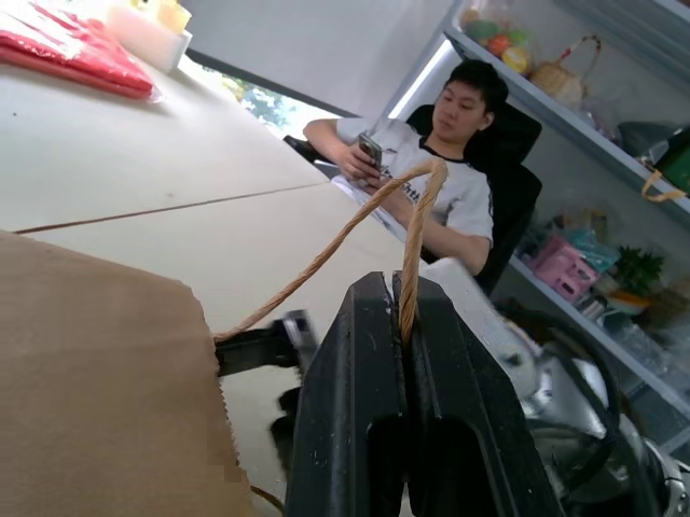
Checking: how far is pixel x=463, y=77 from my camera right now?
The depth is 1045 mm.

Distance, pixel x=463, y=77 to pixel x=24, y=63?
Somewhere around 920 mm.

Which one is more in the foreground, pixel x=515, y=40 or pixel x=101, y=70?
That's pixel x=101, y=70.

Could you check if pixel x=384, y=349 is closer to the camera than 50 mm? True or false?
False.

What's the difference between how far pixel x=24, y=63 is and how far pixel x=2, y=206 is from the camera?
Around 129 mm, I think.

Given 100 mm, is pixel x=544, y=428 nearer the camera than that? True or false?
False.

